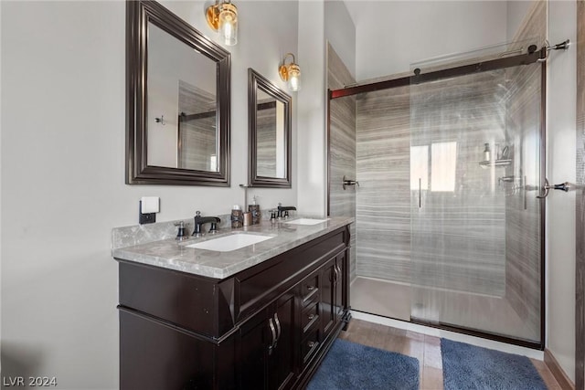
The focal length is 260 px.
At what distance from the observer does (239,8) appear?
5.64 ft

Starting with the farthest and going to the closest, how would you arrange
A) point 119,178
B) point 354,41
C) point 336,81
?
point 354,41, point 336,81, point 119,178

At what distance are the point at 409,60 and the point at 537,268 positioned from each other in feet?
8.00

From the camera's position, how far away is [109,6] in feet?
3.31

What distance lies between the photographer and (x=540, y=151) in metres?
1.71

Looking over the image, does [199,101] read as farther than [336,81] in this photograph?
No

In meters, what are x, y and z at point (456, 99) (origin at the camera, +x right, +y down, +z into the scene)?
(1.39, -0.81, 2.17)

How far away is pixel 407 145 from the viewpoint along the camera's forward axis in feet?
9.56

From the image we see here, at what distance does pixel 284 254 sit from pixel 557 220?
171 centimetres

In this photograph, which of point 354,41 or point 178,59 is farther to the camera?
point 354,41

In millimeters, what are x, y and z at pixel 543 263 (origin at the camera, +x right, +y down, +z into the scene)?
(1670, 456, 1702)

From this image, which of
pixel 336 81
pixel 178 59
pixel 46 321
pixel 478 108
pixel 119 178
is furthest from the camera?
pixel 336 81

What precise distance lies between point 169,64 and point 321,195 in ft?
5.05

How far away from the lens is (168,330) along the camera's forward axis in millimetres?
910

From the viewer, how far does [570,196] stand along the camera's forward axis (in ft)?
4.70

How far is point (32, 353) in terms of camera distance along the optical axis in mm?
828

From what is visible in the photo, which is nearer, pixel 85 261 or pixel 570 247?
pixel 85 261

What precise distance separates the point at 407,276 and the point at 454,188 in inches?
49.7

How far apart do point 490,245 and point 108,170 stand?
2.70m

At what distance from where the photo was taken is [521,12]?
7.03 ft

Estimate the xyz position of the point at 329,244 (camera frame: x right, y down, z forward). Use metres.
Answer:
(0.24, 0.33, 1.68)

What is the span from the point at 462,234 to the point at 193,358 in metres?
2.21

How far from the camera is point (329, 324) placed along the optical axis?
66.8 inches
